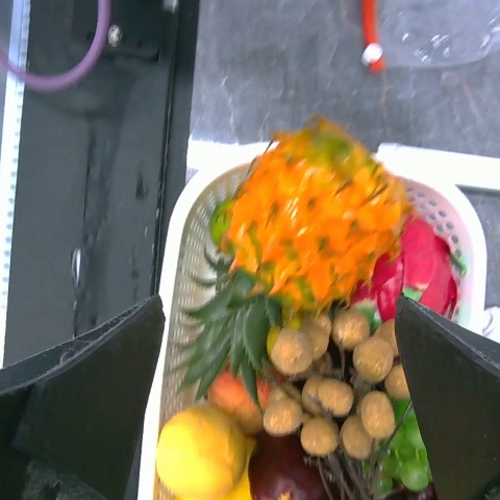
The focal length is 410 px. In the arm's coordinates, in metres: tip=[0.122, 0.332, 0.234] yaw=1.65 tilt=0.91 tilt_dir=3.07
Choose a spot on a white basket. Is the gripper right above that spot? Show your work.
White basket: pixel (444, 207)
Going straight down, the gripper lands at: (251, 292)
Error right in the picture: about 0.158 m
Error up in the picture: about 0.059 m
Picture right, in the arm's axes = (cos(yaw), sin(yaw)) = (cos(1.65), sin(1.65)) = (-0.079, 0.997)
Picture up, in the arm's axes = (-sin(yaw), cos(yaw)) = (-0.997, -0.079)
Move = error right * picture right + error up * picture up = 0.158 * (-0.079, 0.997) + 0.059 * (-0.997, -0.079) = (-0.071, 0.153) m
New position = tip + move = (0.122, 0.332) + (-0.071, 0.153) = (0.051, 0.485) m
Distance to move = sqrt((-0.071)^2 + 0.153^2) = 0.169 m
Lined up (within 0.02 m)? 0.169 >= 0.02, so no
